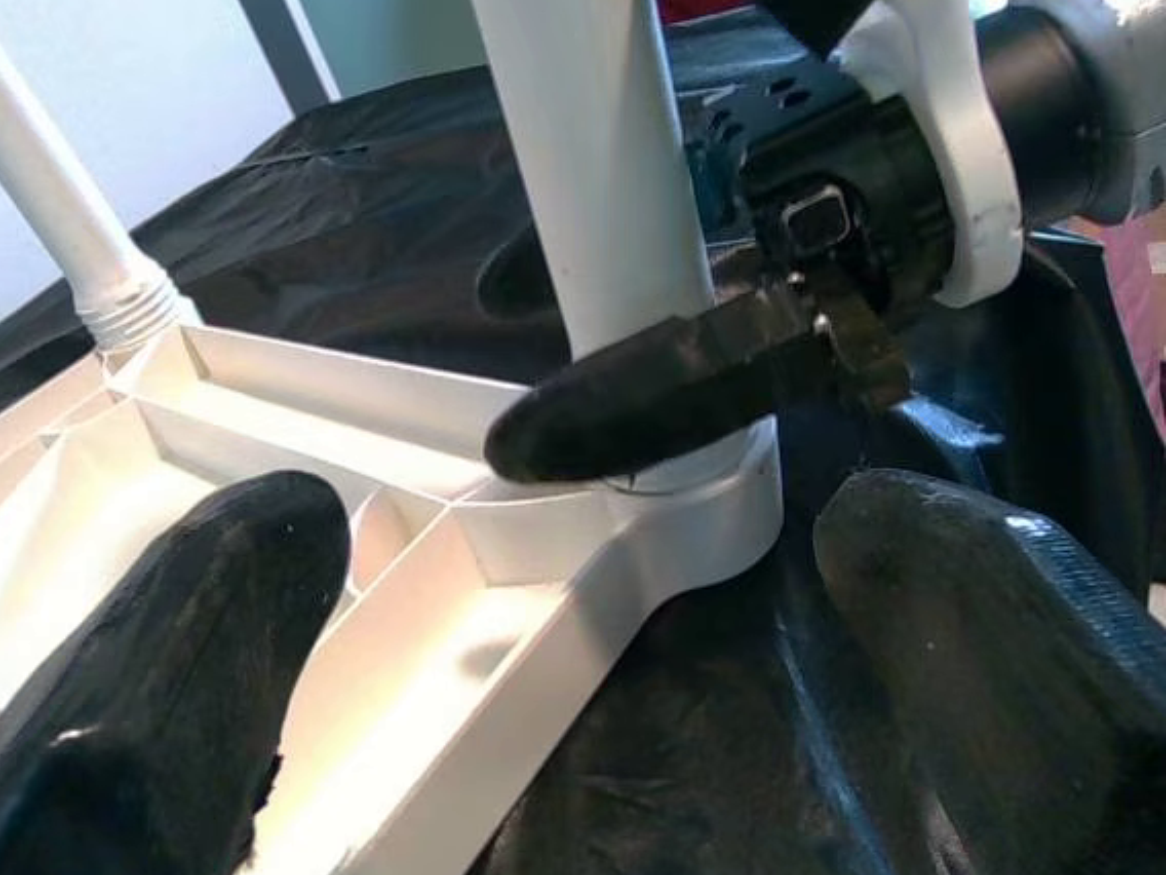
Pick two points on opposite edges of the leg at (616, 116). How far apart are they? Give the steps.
Real size ≈ 3.3 cm
Edge pixels: (514, 146), (674, 100)
Size in pixels = sqrt((674 - 514)^2 + (146 - 100)^2) = 166 px
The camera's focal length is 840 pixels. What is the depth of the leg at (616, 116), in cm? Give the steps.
Depth = focal length * real size / size in pixels = 840 * 3.3 / 166 = 16.7 cm
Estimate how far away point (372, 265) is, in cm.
46.4
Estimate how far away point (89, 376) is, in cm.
39.4
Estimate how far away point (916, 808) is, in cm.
16.0
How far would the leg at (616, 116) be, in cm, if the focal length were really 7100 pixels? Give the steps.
Depth = focal length * real size / size in pixels = 7100 * 3.3 / 166 = 141.1 cm
